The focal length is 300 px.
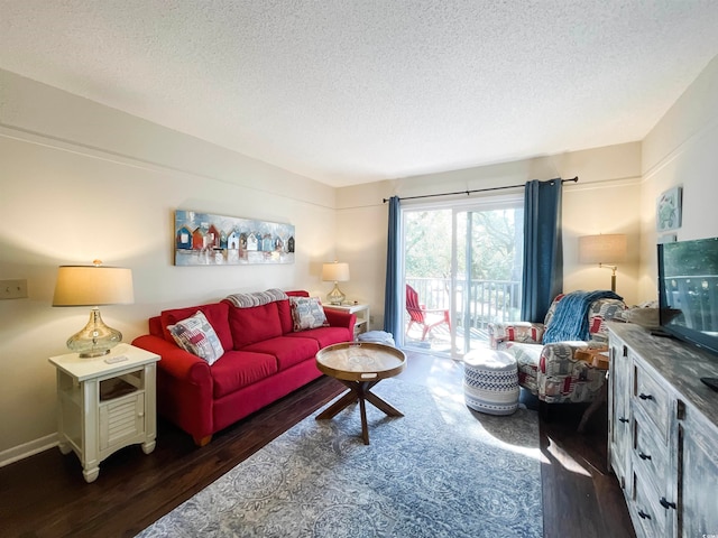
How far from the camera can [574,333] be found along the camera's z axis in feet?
8.86

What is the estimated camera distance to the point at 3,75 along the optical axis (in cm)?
186

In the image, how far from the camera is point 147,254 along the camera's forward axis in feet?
8.46

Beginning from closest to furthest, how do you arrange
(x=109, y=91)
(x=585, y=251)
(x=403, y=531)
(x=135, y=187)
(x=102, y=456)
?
(x=403, y=531)
(x=102, y=456)
(x=109, y=91)
(x=135, y=187)
(x=585, y=251)

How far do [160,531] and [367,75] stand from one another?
9.03 feet

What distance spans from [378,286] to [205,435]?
2916mm

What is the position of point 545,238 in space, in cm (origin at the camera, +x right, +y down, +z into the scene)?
(206, -34, 328)

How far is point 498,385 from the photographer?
8.05 ft

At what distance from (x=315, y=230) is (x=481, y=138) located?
8.20ft

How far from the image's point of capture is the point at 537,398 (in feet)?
8.66

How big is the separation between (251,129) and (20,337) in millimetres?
2265

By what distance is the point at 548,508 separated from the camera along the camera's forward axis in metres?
1.57

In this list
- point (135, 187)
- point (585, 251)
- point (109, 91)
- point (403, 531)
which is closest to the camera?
point (403, 531)

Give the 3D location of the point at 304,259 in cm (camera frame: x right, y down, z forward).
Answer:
(-78, -14, 428)

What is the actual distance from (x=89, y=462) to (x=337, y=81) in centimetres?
279

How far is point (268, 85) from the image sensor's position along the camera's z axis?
2047 millimetres

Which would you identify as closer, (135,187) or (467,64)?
(467,64)

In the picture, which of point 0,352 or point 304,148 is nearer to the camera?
point 0,352

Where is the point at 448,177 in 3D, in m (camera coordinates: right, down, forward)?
(1.18, -1.21, 3.95)

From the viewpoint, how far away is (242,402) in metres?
2.29

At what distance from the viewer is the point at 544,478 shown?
1790mm

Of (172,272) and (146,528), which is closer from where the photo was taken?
(146,528)

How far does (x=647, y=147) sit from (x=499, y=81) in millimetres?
1974
